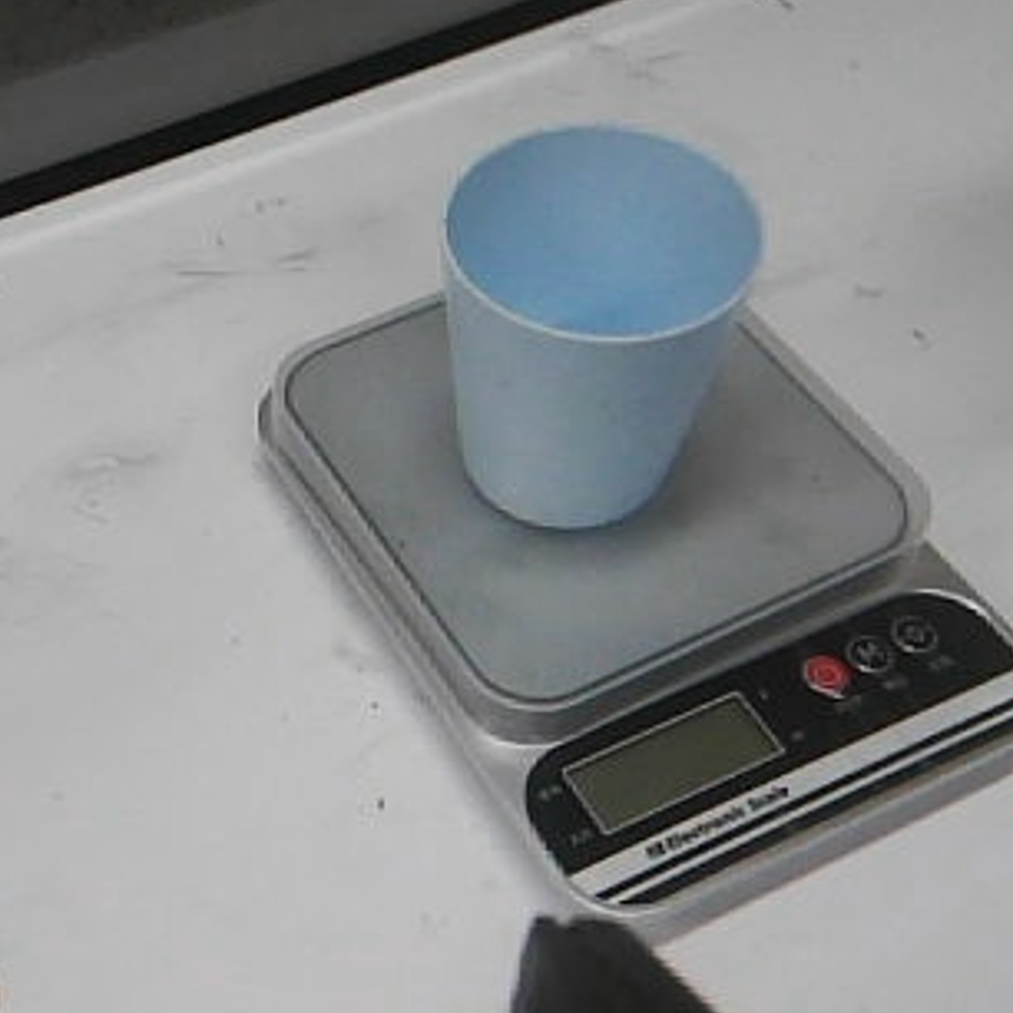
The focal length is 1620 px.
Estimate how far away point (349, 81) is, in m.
0.617
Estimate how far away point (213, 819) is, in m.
0.433
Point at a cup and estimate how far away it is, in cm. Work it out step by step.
Pixel: (597, 256)
Edge pixels: (602, 127), (602, 521)
Span in the image = 521 − 127 = 394 px
Actual span ≈ 9.8 cm
Depth = focal length × actual span ÷ span in the image = 1620 × 9.8 ÷ 394 = 40.3 cm
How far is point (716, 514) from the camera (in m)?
0.440
